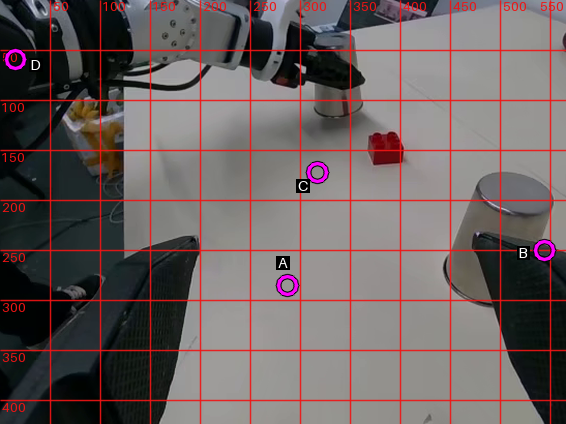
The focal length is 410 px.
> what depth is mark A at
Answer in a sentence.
The camera sees mark A at a depth of 11.9 inches.
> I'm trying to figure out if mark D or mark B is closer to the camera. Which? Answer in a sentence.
Between mark D and mark B, the lens is nearest to mark B.
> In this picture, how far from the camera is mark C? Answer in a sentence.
The range from the camera to mark C is 16.2 inches.
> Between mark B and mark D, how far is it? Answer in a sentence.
The 3D distance between mark D and mark B comes to 11.8 inches.
